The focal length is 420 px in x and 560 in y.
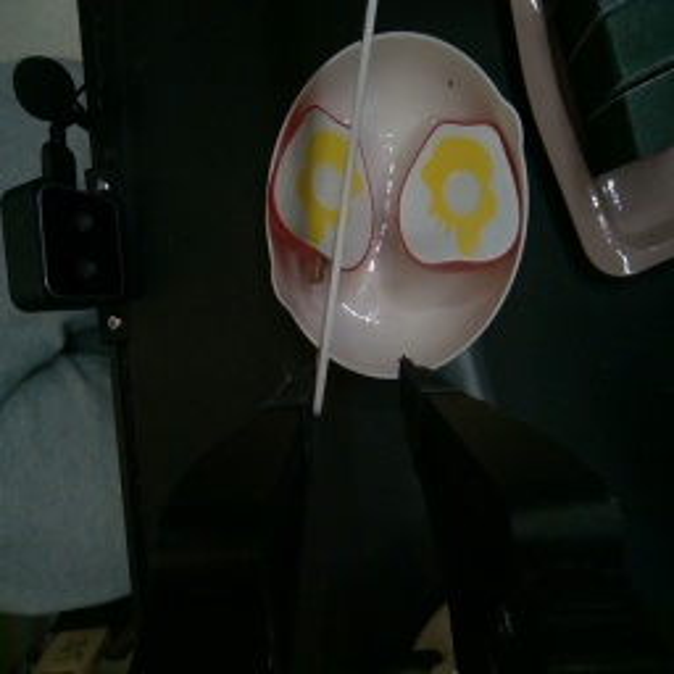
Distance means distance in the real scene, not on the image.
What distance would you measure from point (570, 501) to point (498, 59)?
0.187 metres

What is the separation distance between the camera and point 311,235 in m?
0.190

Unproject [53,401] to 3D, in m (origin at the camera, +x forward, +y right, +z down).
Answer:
(0.376, -0.262, 0.046)

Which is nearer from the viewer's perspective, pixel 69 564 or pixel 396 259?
pixel 396 259

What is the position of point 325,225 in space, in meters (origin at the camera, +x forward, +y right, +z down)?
(0.190, -0.007, -0.038)

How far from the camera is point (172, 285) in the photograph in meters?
0.235

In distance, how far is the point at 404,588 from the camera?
0.222 m

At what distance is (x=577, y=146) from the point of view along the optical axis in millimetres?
192

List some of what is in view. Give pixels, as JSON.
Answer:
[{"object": "fried-egg plate", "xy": [398, 201]}]

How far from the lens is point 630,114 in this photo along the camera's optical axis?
16.0cm

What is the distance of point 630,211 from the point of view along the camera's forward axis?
19.7 centimetres

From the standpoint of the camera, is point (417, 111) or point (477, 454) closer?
point (477, 454)

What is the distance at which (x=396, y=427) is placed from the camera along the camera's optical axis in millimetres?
222

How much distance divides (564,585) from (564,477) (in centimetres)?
1.4

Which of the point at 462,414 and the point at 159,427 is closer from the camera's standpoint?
the point at 462,414

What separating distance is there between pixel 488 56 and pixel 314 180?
101 mm

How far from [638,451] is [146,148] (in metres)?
0.291

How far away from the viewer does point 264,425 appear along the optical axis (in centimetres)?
10.3
